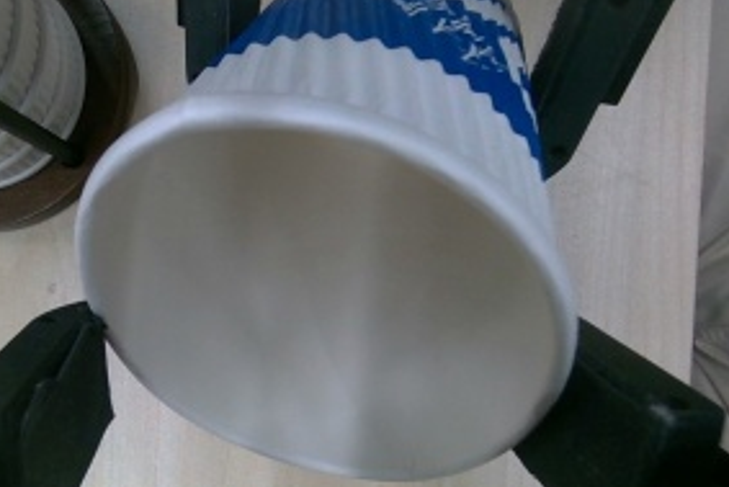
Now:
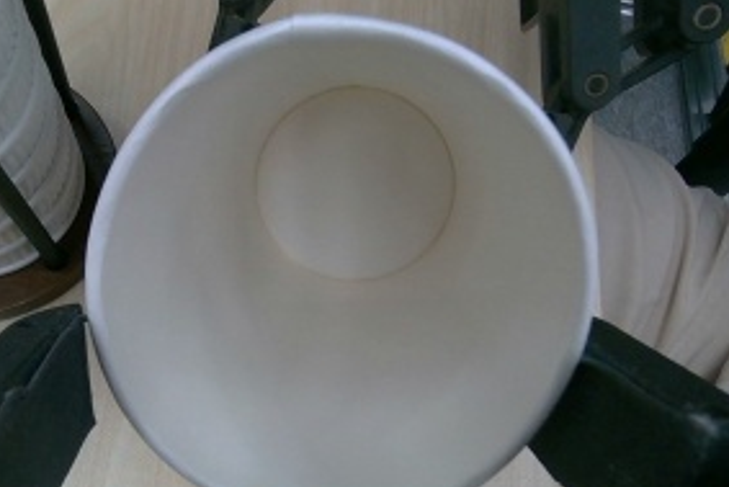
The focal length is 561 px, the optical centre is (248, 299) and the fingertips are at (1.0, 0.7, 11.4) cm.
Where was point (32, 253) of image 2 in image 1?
[44, 156]
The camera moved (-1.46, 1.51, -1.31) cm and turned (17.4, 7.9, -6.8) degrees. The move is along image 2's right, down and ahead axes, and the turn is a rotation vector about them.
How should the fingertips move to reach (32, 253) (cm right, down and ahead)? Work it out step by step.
In image 1: (44, 156)
Lens distortion: small
Corrected for the turn = (44, 156) rotated by (-17.4, -7.9, 6.8) degrees = (-30, 298)
Disparity in x = -30 - 32 = -62 px
Pixels from centre = -30 - 248 = -278 px
Depth = (focal length * move right - pixels from centre * move ahead) / disparity = (561 * (-1.46) - (-278) * (-1.31)) / (-62) = (-819.06 - 364.18) / (-62) = -1183.24 / (-62) = 19.1 cm
Right of the camera = (x - centre x) * depth / focal length = (32 - 248) * 19.1 / 561 = -7.4 cm
Down from the camera = (y - centre y) * depth / focal length = (253 - 299) * 19.1 / 561 = -1.6 cm
Offset = (right, down, depth) - fingertips = (-7.4, -1.6, 19.1) - (1.0, 0.7, 11.4) = (-8.4, -2.3, 7.7) cm
Would closing now pinch that exact spot? no
